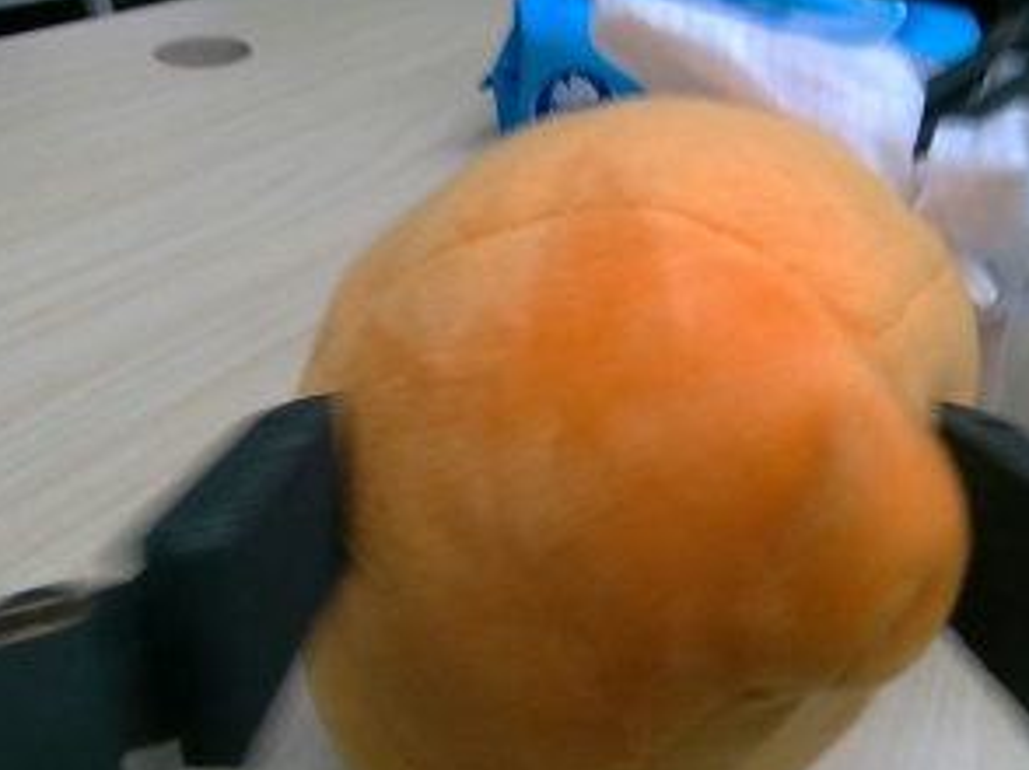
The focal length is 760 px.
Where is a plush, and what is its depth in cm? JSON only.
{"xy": [635, 442], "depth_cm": 7.1}
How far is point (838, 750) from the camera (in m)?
0.156
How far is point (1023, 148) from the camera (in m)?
0.114
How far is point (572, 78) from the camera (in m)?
0.304
